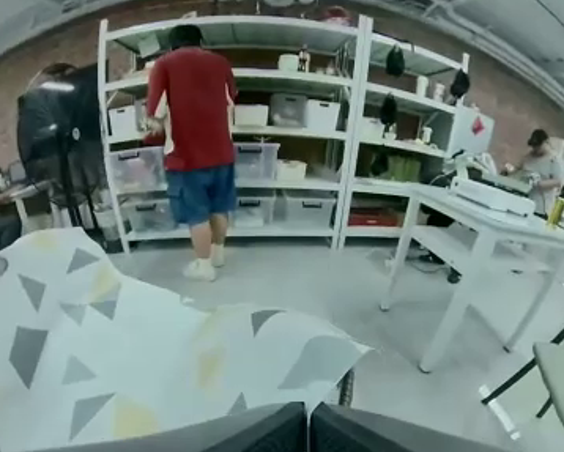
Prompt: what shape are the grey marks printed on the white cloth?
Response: Most of them are triangles.

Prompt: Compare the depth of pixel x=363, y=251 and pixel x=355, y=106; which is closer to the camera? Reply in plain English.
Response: Looking at pixel x=363, y=251 and pixel x=355, y=106, the camera sits closer to pixel x=355, y=106.

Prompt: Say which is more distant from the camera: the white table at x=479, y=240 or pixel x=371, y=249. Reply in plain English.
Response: Measured from the camera, the farther of the white table at x=479, y=240 and pixel x=371, y=249 is pixel x=371, y=249.

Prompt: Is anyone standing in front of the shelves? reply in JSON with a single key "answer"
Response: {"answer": "yes"}

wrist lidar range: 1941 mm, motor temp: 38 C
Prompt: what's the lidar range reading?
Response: 1941 mm

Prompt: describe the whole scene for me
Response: A workshop-like room with a brick wall and white metal shelves holding storage bins and other items. Someone in a red top and blue shorts faces the shelves, and another person is at the far right near a white table. A white cloth with grey and yellow shapes is in the foreground, with dark gripper parts at the bottom edge.

